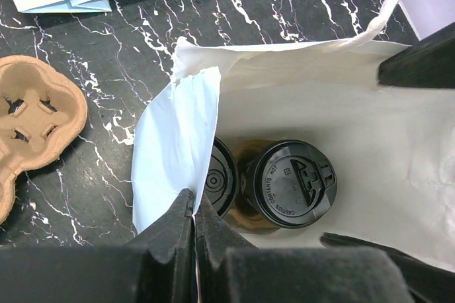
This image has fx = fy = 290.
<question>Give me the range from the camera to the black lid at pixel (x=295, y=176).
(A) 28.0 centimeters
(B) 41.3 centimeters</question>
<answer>(A)</answer>
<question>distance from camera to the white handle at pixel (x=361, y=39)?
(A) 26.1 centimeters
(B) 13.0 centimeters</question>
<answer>(B)</answer>
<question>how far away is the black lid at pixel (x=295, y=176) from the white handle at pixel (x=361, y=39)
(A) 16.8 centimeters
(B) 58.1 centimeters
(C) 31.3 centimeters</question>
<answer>(A)</answer>
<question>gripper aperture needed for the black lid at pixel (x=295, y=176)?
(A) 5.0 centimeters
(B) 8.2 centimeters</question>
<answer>(B)</answer>
